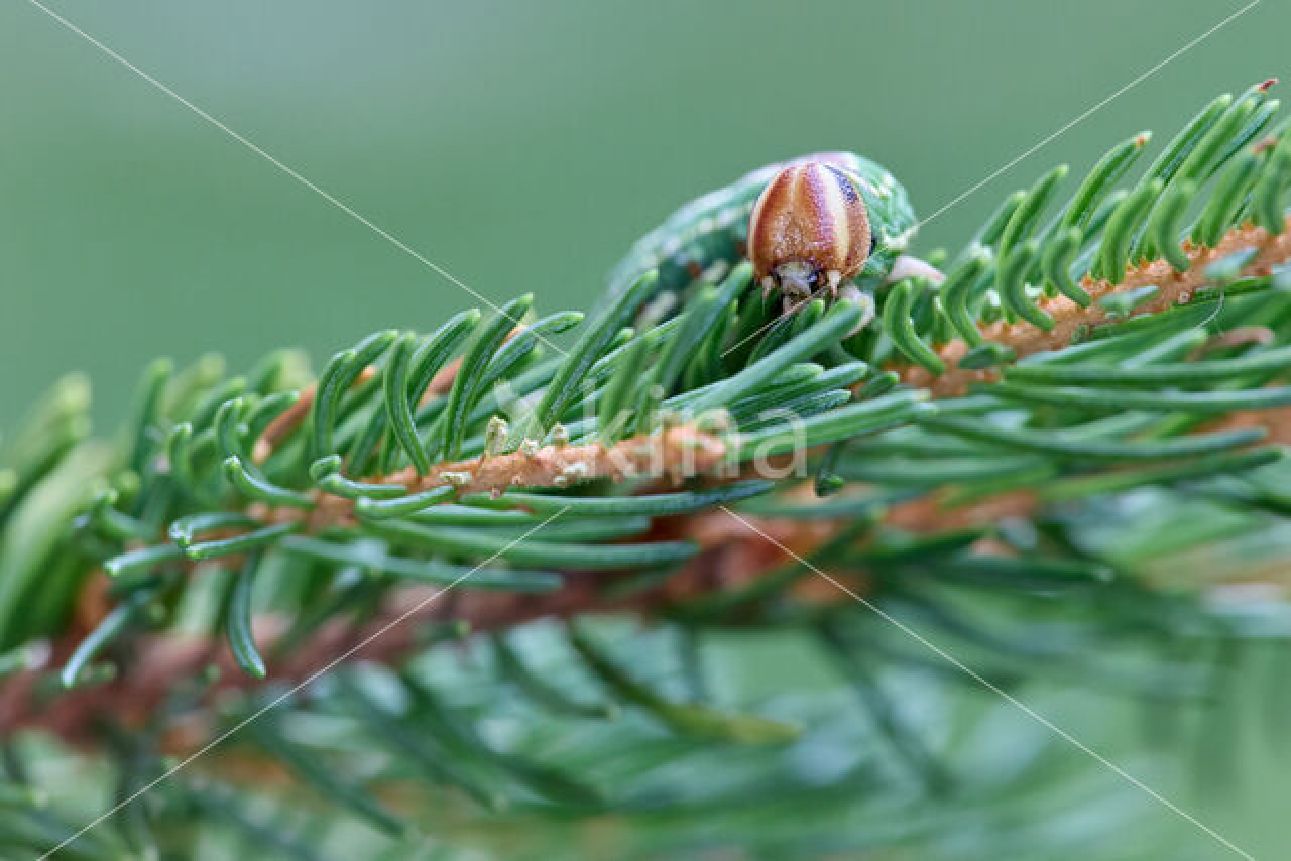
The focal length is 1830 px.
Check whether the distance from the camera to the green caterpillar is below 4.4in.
yes

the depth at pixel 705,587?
about 3.4in

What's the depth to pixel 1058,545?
about 3.3in

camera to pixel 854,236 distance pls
about 2.8in

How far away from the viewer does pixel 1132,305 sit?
about 2.7in

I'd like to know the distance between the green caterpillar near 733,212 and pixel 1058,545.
about 0.9in

